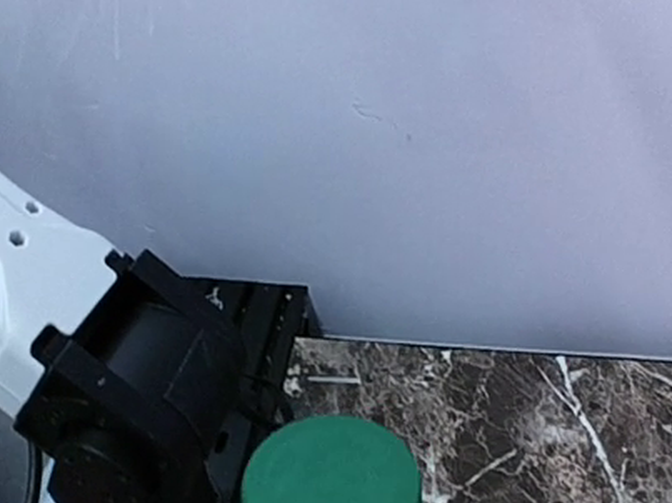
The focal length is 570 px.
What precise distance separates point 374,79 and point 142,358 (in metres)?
0.237

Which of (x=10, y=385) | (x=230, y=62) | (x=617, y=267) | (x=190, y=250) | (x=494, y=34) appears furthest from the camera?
(x=190, y=250)

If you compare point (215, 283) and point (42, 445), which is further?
point (215, 283)

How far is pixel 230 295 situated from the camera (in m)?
0.436

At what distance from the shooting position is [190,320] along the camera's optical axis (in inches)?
8.16

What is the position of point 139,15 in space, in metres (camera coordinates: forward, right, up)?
(0.341, -0.128, 0.158)

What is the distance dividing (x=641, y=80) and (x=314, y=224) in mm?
248

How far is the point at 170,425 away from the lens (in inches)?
7.11

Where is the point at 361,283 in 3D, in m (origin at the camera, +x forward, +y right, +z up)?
(0.439, 0.019, -0.025)

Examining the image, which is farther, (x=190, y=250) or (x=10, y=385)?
(x=190, y=250)

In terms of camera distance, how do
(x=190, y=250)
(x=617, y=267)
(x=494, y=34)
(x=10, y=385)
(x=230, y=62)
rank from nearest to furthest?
(x=10, y=385), (x=494, y=34), (x=230, y=62), (x=617, y=267), (x=190, y=250)

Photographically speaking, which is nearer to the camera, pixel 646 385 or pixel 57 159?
pixel 646 385

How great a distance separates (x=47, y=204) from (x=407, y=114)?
0.974 ft

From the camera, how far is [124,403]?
171 mm

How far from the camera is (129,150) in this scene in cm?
39.9

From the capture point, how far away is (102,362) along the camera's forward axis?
17.9cm

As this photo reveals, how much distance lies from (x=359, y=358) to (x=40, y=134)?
0.295 metres

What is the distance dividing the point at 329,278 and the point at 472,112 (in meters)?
0.169

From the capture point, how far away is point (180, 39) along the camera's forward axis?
13.71 inches

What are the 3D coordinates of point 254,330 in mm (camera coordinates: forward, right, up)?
(403, -58, -56)

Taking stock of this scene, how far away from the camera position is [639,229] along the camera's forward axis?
1.244 feet

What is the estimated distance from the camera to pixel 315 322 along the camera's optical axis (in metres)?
0.456

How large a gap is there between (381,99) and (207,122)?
11.9 centimetres
